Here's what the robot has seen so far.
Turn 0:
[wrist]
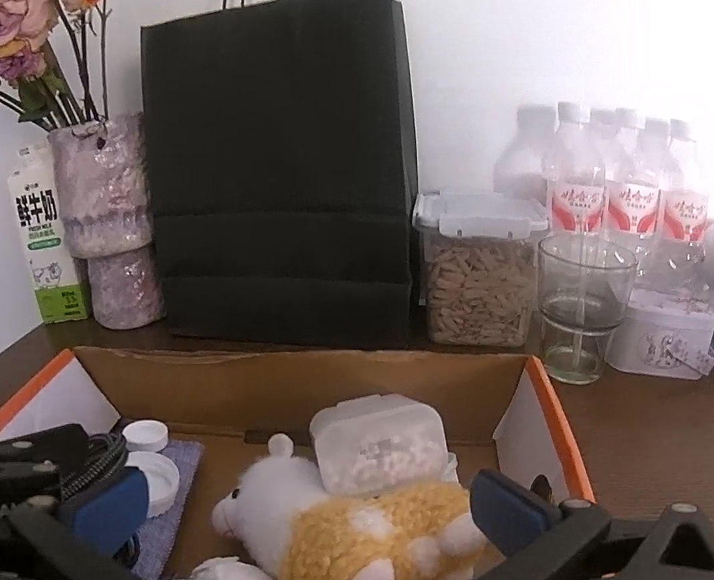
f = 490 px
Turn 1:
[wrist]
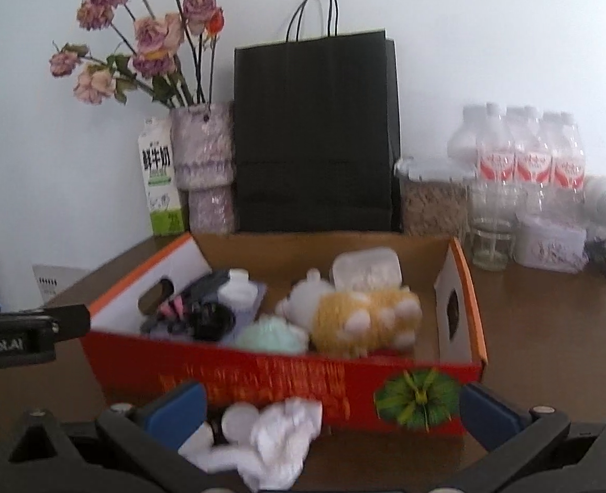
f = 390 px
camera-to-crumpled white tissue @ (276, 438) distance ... 9.1 in
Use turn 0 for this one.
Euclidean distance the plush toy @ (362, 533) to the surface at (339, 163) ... 12.1 in
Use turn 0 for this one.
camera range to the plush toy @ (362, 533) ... 7.2 in
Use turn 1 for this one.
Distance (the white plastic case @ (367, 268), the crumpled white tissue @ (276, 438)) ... 7.4 in
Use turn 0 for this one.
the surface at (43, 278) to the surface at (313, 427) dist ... 18.2 in
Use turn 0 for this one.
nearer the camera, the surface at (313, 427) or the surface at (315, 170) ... The surface at (313, 427)
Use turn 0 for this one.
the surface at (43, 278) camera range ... 21.2 in
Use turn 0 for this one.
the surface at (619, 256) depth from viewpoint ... 17.2 in
